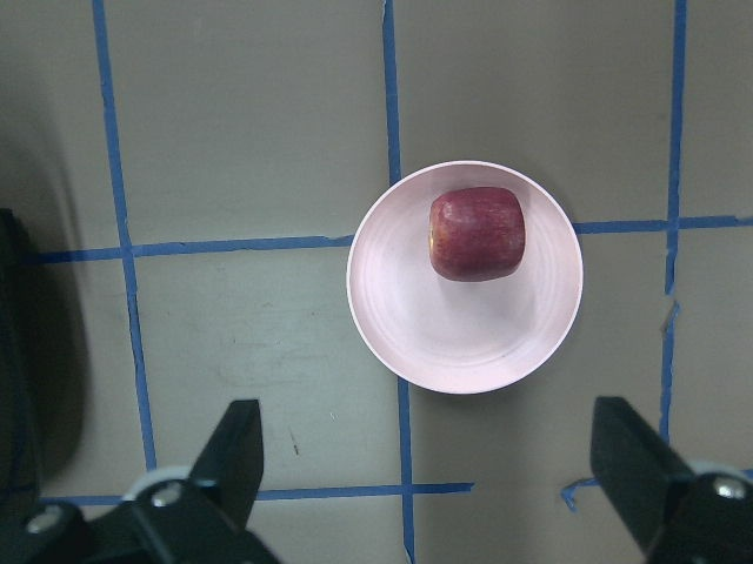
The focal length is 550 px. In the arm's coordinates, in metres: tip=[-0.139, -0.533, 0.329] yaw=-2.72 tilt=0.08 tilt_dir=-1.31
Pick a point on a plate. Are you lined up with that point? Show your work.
Plate: at (453, 337)
Going straight down, the gripper lands at: (403, 277)
Error right in the image ≈ 0.043 m
Error up in the image ≈ -0.055 m
Image right, in the arm's axes = (cos(yaw), sin(yaw)) = (cos(-2.72), sin(-2.72)) = (-0.912, -0.409)
Image up, in the arm's axes = (-sin(yaw), cos(yaw)) = (0.409, -0.912)
Move = error right × image right + error up × image up = 0.043 × (-0.912, -0.409) + (-0.055) × (0.409, -0.912) = (-0.062, 0.033) m
Goal = tip + move = (-0.139, -0.533) + (-0.062, 0.033) = (-0.201, -0.500) m
Length of the move = √((-0.062)² + 0.033²) = 0.070 m
Lined up (within 0.02 m)? 0.070 ≥ 0.02, so no
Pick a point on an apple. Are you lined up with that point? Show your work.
Apple: at (477, 226)
Going straight down, the gripper lands at: (403, 277)
Error right in the image ≈ 0.051 m
Error up in the image ≈ 0.046 m
Image right, in the arm's axes = (cos(yaw), sin(yaw)) = (cos(-2.72), sin(-2.72)) = (-0.912, -0.409)
Image up, in the arm's axes = (-sin(yaw), cos(yaw)) = (0.409, -0.912)
Move = error right × image right + error up × image up = 0.051 × (-0.912, -0.409) + 0.046 × (0.409, -0.912) = (-0.028, -0.063) m
Goal = tip + move = (-0.139, -0.533) + (-0.028, -0.063) = (-0.167, -0.596) m
Length of the move = √((-0.028)² + (-0.063)²) = 0.069 m
Lined up (within 0.02 m)? 0.069 ≥ 0.02, so no
